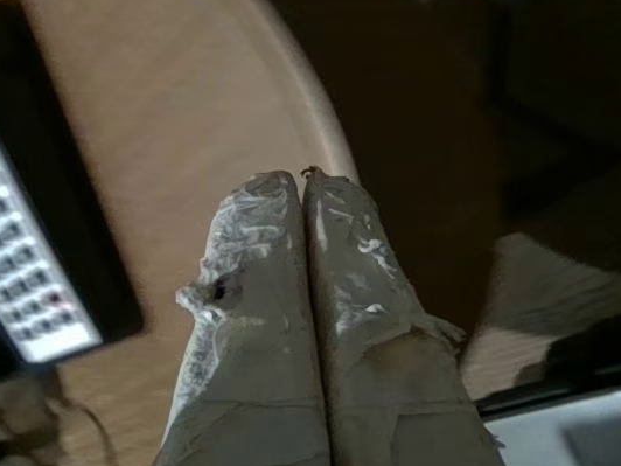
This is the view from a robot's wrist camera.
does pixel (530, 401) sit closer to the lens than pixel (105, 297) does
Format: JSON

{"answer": false}

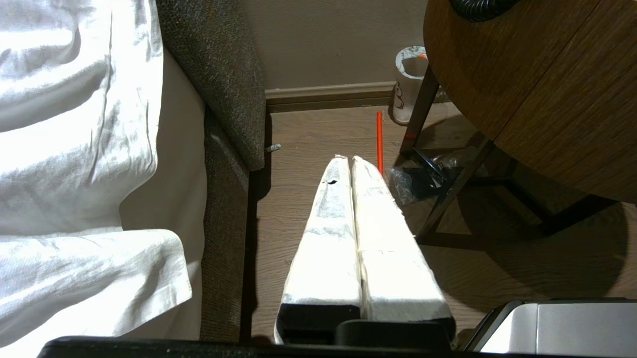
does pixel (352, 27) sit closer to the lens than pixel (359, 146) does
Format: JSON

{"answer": true}

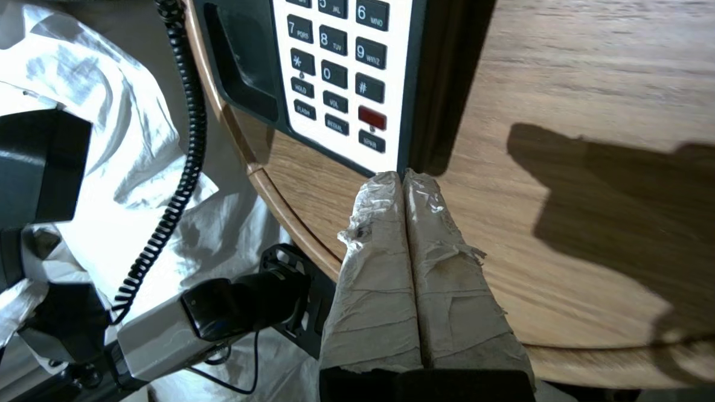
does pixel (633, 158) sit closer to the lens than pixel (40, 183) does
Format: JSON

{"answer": true}

